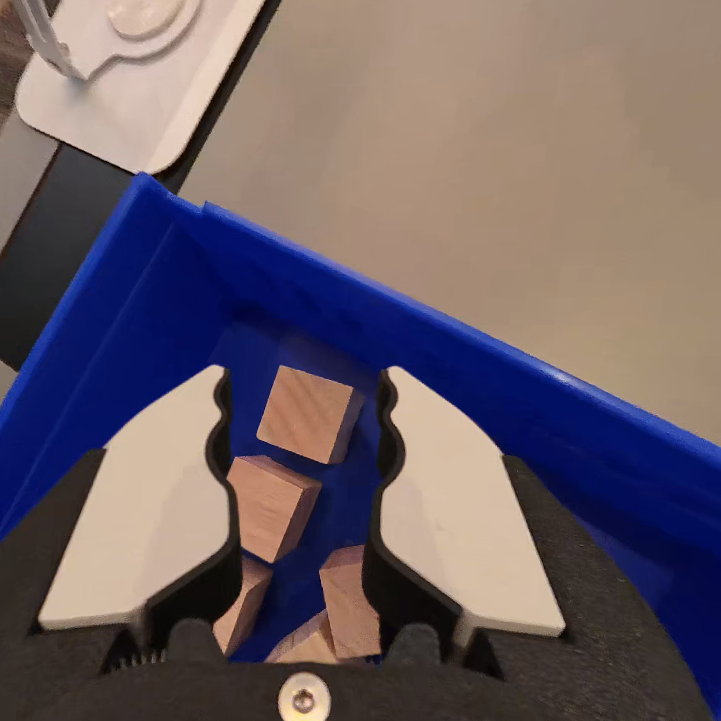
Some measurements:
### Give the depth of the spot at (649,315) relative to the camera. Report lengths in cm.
Close to 23.1 cm.

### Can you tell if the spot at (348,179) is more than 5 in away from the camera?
Yes.

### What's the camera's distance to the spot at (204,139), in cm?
Depth: 29.5 cm.

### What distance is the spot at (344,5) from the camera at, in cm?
Around 29.5 cm.

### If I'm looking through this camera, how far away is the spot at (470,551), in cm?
Roughly 7.2 cm.

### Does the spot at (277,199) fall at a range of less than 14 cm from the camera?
No.

